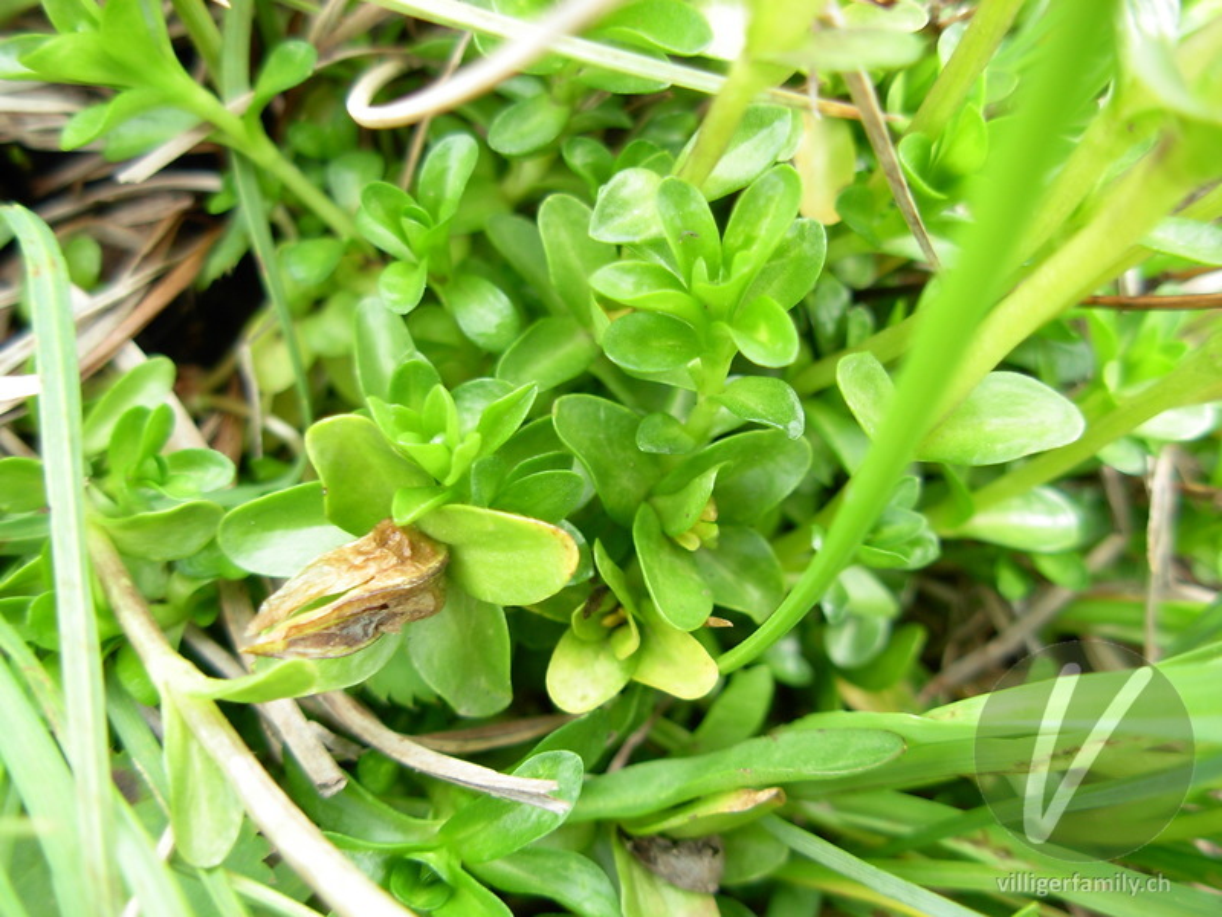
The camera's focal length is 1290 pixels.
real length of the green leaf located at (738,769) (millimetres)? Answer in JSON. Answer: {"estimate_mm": 23}
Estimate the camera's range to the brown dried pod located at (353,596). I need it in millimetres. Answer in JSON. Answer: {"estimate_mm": 83}
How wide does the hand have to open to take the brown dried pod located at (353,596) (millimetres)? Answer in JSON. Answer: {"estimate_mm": 7}
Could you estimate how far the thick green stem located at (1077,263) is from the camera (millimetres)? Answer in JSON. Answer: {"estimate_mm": 77}
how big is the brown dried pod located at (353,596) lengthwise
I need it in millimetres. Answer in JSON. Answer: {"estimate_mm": 15}
